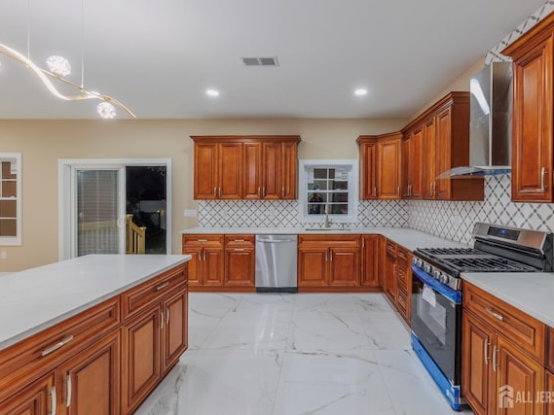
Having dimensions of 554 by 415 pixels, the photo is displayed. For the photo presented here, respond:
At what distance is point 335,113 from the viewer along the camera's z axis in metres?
4.58

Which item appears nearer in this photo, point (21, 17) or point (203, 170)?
point (21, 17)

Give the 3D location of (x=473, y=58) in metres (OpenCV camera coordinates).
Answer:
(1.88, -1.42, 2.78)

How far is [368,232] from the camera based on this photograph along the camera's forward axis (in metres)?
4.26

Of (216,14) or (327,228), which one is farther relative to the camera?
(327,228)

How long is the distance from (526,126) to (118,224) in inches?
217

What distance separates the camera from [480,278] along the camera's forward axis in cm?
175

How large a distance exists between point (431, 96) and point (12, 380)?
4.51 meters

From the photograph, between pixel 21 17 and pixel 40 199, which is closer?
pixel 21 17

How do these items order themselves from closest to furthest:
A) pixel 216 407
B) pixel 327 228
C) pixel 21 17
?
pixel 216 407 → pixel 21 17 → pixel 327 228

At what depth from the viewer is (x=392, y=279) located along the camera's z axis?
11.9 ft

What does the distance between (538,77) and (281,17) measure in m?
1.71

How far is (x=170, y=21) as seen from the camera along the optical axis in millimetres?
2328

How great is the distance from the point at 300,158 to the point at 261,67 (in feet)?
6.70

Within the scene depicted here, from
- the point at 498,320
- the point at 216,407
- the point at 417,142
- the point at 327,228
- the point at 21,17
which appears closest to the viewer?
the point at 498,320

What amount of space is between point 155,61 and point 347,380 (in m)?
3.33

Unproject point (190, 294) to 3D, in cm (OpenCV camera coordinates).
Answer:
(-123, 125, 434)

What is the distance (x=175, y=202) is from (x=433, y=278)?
13.6ft

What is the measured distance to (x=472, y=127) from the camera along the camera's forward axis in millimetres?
2372

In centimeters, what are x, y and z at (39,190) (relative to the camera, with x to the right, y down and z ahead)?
(-399, -30, 524)

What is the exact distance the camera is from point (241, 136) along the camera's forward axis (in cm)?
454

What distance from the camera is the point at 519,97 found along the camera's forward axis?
178 centimetres

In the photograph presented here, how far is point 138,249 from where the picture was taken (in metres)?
5.30
